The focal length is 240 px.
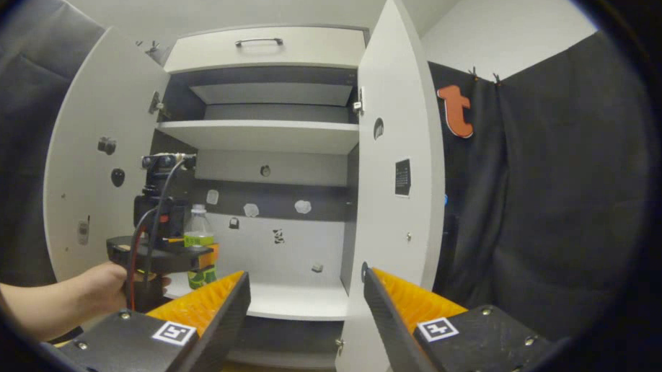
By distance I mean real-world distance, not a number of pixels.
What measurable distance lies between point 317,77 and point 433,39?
1.886 metres

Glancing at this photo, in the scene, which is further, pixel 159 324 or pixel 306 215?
pixel 306 215

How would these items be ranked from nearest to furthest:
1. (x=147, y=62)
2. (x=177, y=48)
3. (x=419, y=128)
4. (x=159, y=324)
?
(x=159, y=324) < (x=419, y=128) < (x=147, y=62) < (x=177, y=48)

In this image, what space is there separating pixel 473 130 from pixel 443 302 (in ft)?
3.382

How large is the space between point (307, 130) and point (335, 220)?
0.356 metres

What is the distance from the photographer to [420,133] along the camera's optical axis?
205 mm

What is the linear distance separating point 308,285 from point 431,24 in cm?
248.9

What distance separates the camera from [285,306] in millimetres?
502

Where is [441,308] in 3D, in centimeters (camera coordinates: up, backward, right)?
(-6.9, -9.2, 5.8)

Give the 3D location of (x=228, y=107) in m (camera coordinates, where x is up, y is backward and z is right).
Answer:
(0.308, -0.697, -0.350)

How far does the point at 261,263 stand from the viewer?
2.223 ft

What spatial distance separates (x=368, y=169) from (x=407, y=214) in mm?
169

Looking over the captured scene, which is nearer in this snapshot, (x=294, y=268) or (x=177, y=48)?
(x=177, y=48)

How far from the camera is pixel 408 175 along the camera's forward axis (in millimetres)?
232

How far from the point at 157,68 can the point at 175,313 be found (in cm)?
56.9

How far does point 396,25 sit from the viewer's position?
0.743 ft

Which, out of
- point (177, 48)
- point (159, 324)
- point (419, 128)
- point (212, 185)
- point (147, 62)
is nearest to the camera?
point (159, 324)

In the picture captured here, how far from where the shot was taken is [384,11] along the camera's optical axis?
0.252 meters

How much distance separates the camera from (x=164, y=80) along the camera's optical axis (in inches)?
15.60

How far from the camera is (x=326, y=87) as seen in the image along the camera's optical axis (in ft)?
1.874

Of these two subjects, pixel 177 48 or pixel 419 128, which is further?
pixel 177 48

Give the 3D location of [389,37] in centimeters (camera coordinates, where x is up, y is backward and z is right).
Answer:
(23.5, -25.7, 9.1)

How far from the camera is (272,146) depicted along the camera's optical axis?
623 mm
